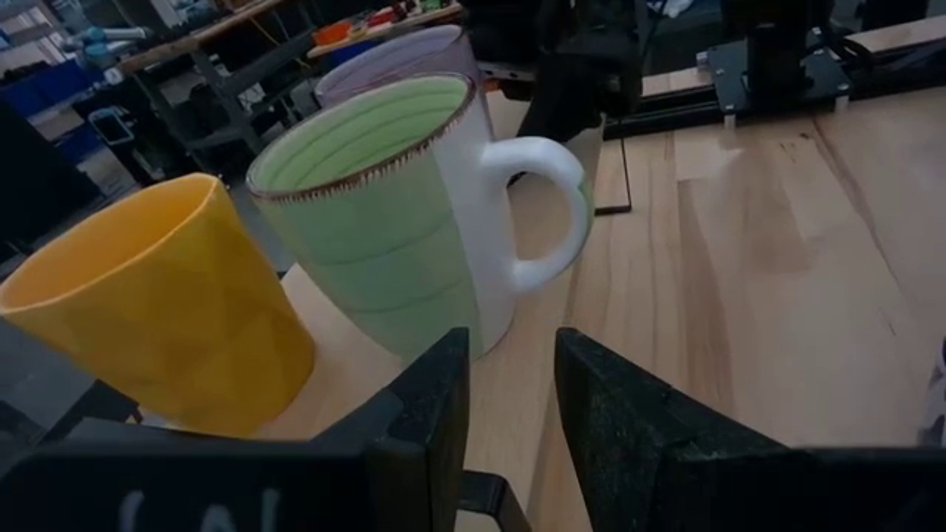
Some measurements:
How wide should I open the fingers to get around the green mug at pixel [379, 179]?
108 millimetres.
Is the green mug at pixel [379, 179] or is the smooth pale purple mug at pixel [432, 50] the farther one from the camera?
The smooth pale purple mug.
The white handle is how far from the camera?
157 millimetres.
